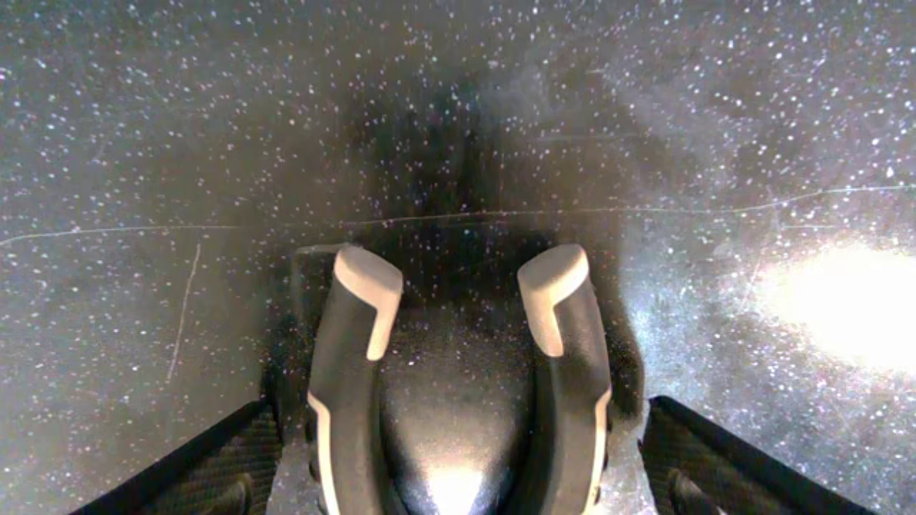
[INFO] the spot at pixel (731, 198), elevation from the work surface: 0 cm
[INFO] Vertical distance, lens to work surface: 8 cm
